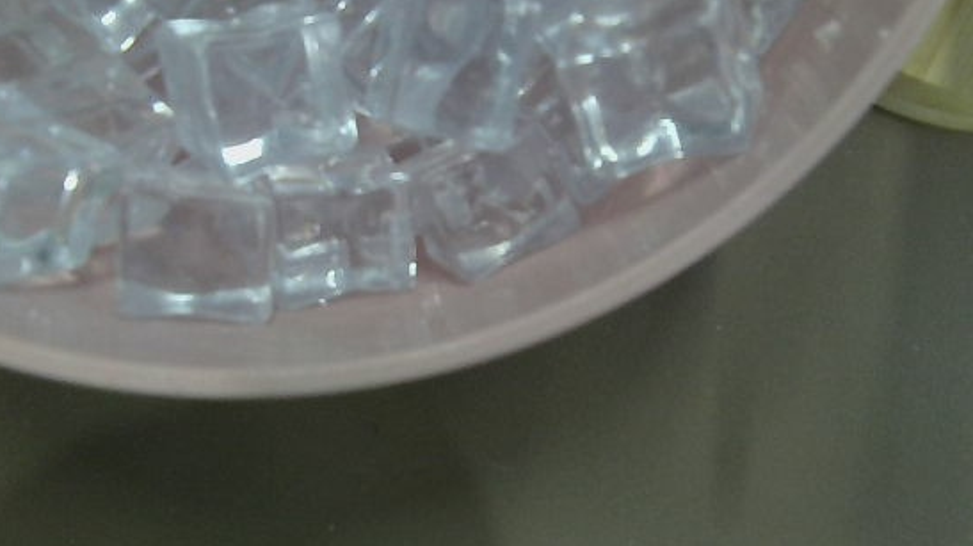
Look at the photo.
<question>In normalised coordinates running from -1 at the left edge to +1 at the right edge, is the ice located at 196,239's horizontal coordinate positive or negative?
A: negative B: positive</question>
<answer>A</answer>
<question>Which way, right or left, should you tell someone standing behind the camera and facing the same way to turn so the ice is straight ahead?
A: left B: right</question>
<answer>A</answer>
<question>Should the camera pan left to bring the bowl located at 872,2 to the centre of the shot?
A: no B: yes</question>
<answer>A</answer>
